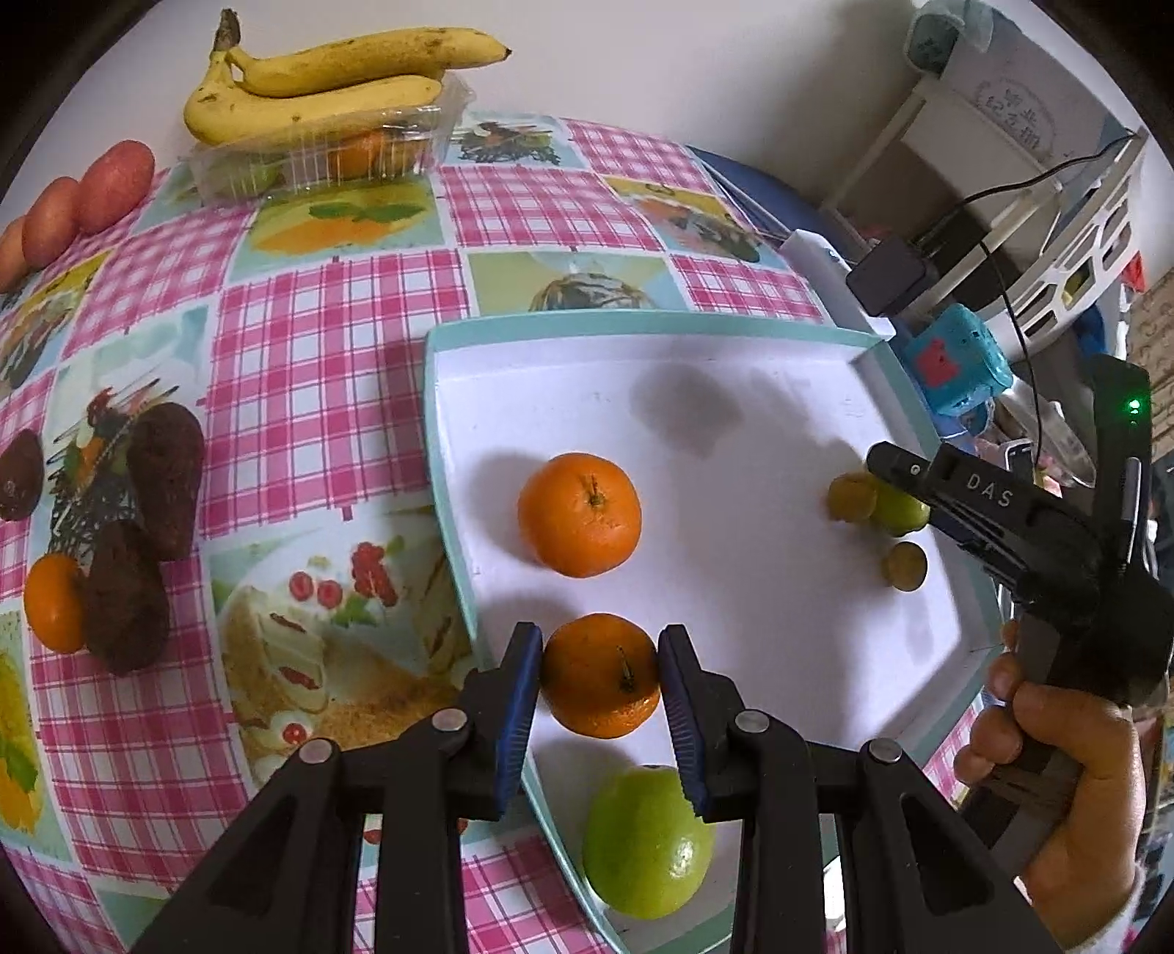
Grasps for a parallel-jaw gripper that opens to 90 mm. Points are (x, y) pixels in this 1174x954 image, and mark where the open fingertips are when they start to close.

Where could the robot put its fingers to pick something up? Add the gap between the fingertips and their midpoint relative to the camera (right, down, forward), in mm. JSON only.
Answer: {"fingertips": [[866, 576], [923, 589]], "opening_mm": 57, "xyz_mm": [159, 36, 195]}

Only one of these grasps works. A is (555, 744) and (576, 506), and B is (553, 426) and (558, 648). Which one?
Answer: B

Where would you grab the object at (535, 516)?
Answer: [[498, 471], [639, 585]]

